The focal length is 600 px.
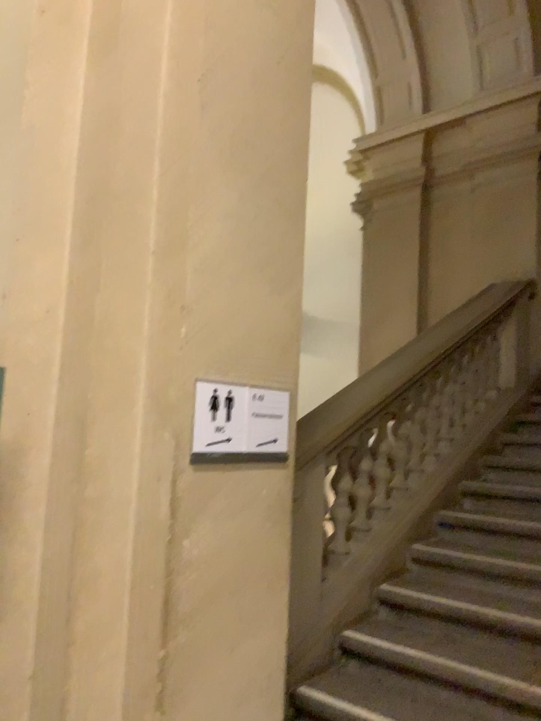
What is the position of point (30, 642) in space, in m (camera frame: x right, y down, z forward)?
(-0.66, 0.78, 1.67)

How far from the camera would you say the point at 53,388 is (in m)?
1.76

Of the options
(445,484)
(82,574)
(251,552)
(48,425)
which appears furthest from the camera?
(445,484)

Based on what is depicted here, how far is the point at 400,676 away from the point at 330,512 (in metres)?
0.76

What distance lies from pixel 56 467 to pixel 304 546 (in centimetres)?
134

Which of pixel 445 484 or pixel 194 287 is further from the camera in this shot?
pixel 445 484

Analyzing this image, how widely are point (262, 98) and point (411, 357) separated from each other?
2188 mm

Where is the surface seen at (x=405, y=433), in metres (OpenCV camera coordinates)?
(0.82, 0.46, 3.71)

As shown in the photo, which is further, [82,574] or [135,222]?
[135,222]

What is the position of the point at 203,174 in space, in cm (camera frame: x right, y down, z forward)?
(-20, -55, 180)

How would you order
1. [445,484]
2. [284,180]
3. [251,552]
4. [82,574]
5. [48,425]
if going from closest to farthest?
[82,574] → [48,425] → [251,552] → [284,180] → [445,484]

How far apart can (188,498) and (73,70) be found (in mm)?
1343

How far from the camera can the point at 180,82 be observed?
1843mm

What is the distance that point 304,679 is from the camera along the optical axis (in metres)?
2.59

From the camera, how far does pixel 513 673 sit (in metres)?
2.40

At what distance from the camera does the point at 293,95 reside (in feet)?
7.02

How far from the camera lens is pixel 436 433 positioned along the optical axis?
13.2ft

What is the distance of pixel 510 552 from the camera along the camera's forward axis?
10.1 ft

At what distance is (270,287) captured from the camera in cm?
201

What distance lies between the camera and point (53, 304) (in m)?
1.77

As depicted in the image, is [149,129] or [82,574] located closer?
[82,574]

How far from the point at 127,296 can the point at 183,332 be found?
0.21m

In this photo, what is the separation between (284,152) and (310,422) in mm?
1378
